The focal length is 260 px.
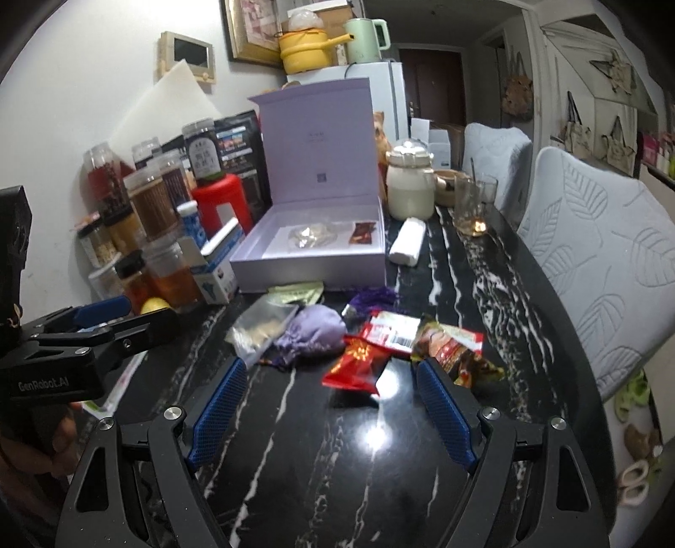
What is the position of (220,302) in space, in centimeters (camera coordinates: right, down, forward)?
(-17.1, 2.3, 37.2)

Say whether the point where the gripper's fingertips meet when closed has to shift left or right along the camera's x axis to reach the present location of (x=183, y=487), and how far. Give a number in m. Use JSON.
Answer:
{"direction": "left", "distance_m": 0.040}

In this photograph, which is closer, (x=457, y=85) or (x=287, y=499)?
(x=287, y=499)

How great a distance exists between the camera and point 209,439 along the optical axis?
0.07m

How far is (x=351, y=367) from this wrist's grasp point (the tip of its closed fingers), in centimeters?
10.7

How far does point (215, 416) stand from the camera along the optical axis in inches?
3.20

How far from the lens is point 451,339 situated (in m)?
0.22

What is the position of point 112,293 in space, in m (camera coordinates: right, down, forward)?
(-0.391, 0.010, 0.340)

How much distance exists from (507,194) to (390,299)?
49.1 centimetres

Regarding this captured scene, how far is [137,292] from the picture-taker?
1.083 ft

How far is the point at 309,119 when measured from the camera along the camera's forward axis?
42.3 centimetres

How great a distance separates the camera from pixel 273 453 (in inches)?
7.72

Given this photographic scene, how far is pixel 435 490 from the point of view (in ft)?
0.49

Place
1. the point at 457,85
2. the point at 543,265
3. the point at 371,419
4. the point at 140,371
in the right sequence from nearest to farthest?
the point at 371,419, the point at 140,371, the point at 543,265, the point at 457,85

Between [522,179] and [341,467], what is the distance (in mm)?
715

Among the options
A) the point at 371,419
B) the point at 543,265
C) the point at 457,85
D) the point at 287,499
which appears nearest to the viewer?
the point at 287,499

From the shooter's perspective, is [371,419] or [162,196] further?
[162,196]

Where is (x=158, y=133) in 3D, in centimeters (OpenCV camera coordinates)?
(-39.1, -34.7, 40.9)

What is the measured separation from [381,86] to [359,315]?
3.477ft

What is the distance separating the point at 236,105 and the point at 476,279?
91.7 centimetres

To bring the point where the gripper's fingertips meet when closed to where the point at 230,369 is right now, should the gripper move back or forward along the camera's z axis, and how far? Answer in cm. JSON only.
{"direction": "back", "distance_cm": 2.5}

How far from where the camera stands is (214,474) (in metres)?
0.18

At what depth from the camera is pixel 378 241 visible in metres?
0.45

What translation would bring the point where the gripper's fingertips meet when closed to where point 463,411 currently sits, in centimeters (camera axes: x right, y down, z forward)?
(4.5, 0.7, -5.4)

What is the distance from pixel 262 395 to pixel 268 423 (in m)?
0.03

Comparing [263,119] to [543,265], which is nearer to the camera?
[543,265]

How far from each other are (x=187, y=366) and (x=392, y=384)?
24.9 cm
